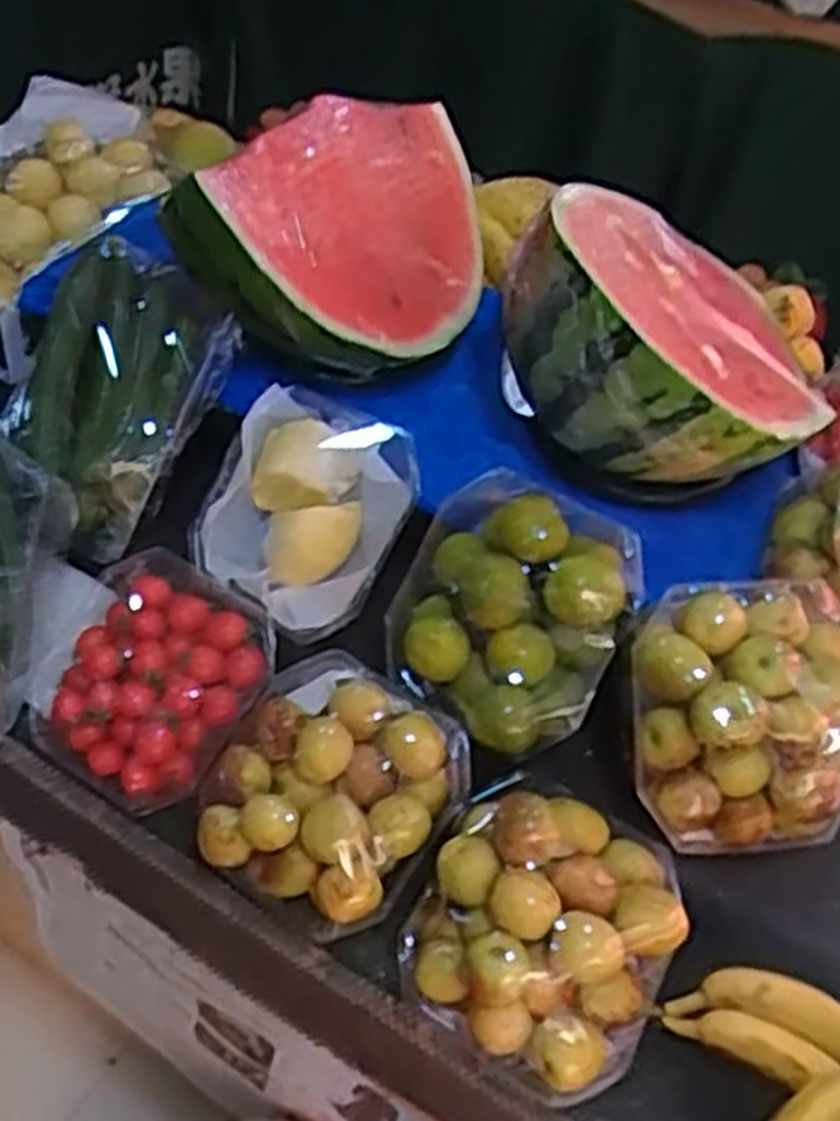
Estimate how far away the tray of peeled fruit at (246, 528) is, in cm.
72.2
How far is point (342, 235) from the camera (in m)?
0.673
